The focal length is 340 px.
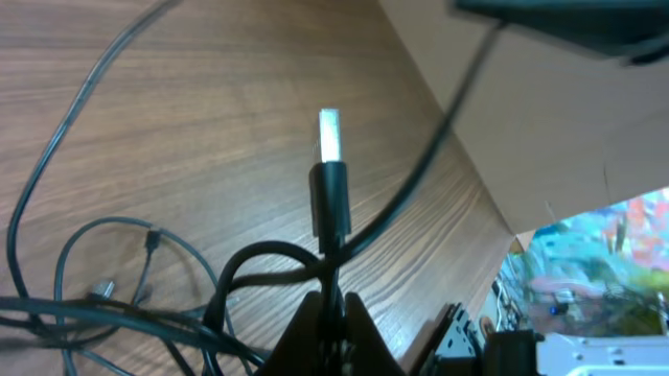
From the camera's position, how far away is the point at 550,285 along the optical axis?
2210 mm

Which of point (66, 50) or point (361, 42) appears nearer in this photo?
point (66, 50)

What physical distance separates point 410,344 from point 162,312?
0.325 m

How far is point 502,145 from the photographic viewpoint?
794 millimetres

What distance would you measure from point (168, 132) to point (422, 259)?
1.373ft

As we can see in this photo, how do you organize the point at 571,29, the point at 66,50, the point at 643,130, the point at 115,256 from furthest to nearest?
the point at 643,130 > the point at 66,50 > the point at 115,256 > the point at 571,29

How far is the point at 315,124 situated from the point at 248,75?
0.118 m

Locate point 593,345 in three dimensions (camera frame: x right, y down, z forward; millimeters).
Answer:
(241, 146, 314)

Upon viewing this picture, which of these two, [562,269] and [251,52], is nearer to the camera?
[251,52]

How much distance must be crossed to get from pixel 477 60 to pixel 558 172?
310 millimetres

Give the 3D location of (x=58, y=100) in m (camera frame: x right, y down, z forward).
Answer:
(-0.250, -0.079, 0.302)

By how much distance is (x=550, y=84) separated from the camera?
70.2cm

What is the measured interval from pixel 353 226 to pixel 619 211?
6.965 ft

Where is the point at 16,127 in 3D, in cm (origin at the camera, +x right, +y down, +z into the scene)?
(-26.1, -5.0, 27.4)

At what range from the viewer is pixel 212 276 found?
330 millimetres

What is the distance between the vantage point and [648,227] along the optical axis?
183.5 centimetres

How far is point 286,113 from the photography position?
488 mm

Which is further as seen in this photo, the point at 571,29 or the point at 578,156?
the point at 578,156

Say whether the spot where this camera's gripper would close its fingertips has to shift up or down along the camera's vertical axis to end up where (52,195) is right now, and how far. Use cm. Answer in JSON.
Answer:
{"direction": "up", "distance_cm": 2.8}

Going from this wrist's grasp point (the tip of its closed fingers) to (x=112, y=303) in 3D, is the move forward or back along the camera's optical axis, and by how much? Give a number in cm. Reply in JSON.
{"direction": "forward", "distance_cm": 17.4}

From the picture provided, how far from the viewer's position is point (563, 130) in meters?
0.711

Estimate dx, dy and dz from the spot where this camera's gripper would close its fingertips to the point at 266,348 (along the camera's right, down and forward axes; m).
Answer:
(-0.068, 0.125, 0.240)

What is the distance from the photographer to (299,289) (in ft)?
1.266

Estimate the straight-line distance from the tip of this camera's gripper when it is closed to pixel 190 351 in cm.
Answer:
25.6

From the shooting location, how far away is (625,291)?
196.0 centimetres

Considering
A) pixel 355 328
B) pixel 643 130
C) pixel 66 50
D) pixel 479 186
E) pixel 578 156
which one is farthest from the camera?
pixel 479 186

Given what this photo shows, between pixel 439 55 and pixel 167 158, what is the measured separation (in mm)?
696
